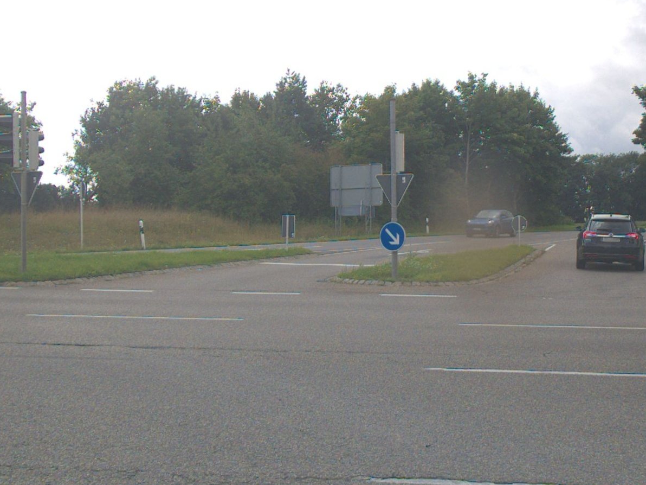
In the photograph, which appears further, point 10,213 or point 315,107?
point 315,107

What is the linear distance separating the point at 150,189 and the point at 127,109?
34.1 feet

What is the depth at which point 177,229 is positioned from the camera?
142ft

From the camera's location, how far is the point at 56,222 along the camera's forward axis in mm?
40551

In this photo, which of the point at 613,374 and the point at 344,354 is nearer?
the point at 613,374

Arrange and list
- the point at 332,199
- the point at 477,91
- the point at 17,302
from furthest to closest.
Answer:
the point at 477,91 → the point at 332,199 → the point at 17,302

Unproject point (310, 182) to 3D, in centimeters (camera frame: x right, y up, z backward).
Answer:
(-77, 348, -5283)

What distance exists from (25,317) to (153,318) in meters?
1.95

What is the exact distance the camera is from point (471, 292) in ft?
53.5

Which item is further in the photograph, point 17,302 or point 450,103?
point 450,103

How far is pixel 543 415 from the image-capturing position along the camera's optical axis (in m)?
6.42

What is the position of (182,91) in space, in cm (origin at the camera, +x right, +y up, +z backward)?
(-1076, 1103, -6748)

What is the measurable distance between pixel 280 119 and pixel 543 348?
52.0 metres

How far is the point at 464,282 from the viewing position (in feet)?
60.2

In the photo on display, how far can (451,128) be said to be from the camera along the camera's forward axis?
235 feet

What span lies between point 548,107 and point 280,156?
102 ft

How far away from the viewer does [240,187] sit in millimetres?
47862

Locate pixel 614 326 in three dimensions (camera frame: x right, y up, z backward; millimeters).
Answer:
(3871, -1065, -11460)

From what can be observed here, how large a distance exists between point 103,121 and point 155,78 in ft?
15.7

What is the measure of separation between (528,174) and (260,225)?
32.2m

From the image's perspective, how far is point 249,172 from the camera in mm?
48982

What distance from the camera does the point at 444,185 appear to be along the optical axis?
64101mm

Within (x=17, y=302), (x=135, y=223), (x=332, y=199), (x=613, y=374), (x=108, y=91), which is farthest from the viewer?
(x=108, y=91)
